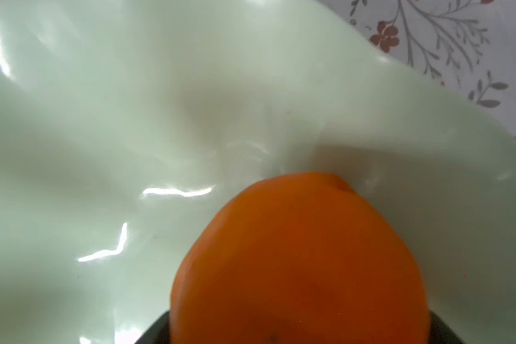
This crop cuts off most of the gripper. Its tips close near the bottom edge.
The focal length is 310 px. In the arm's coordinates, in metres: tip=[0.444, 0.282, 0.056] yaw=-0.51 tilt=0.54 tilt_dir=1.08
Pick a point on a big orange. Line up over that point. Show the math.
Big orange: pixel (299, 266)
Where the gripper would land: (296, 328)
Gap right in the image ≈ 0.001 m
Gap up in the image ≈ 0.025 m
Image right, in the arm's axes = (cos(yaw), sin(yaw)) = (cos(-0.51), sin(-0.51)) = (0.873, -0.488)
Image up, in the arm's axes = (-sin(yaw), cos(yaw)) = (0.488, 0.873)
Move = gap right · image right + gap up · image up = 0.001 · (0.873, -0.488) + 0.025 · (0.488, 0.873) = (0.013, 0.021) m
Goal = tip + move = (0.444, 0.282) + (0.013, 0.021) = (0.457, 0.303) m
Length of the move = √(0.013² + 0.021²) = 0.025 m
Lined up to begin with (within 0.02 m)? 0.025 ≥ 0.02, so no
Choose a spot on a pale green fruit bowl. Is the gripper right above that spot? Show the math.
Pale green fruit bowl: pixel (67, 123)
Where the gripper would land: (296, 328)
Gap right in the image ≈ -0.074 m
Gap up in the image ≈ 0.061 m
Image right, in the arm's axes = (cos(yaw), sin(yaw)) = (cos(-0.51), sin(-0.51)) = (0.873, -0.488)
Image up, in the arm's axes = (-sin(yaw), cos(yaw)) = (0.488, 0.873)
Move = gap right · image right + gap up · image up = -0.074 · (0.873, -0.488) + 0.061 · (0.488, 0.873) = (-0.035, 0.089) m
Goal = tip + move = (0.444, 0.282) + (-0.035, 0.089) = (0.409, 0.371) m
Length of the move = √((-0.035)² + 0.089²) = 0.096 m
Lined up (within 0.02 m)? 0.096 ≥ 0.02, so no
